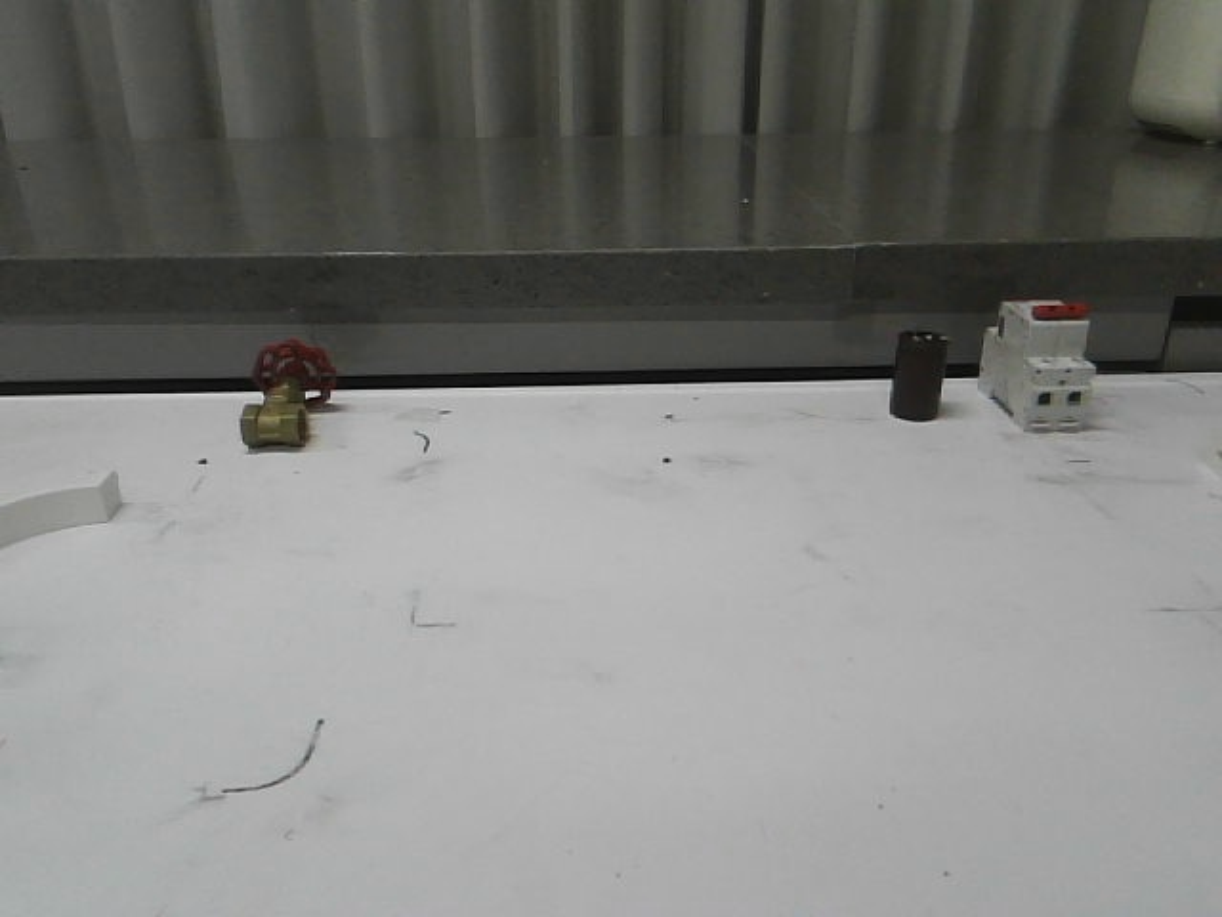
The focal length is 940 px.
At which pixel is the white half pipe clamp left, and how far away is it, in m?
(23, 518), 0.469 m
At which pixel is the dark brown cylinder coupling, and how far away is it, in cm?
(917, 379), 57.8 cm
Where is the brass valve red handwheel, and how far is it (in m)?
(296, 379), 0.602 m
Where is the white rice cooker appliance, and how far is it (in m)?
(1177, 81), 1.013 m
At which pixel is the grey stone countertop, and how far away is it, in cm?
(94, 228), 128.2 cm
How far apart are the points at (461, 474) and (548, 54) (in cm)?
90.0
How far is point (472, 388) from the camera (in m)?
0.656
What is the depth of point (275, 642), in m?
0.395
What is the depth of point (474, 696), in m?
0.361
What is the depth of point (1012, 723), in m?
0.343
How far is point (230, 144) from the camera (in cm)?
128.3
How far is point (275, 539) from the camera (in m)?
0.472
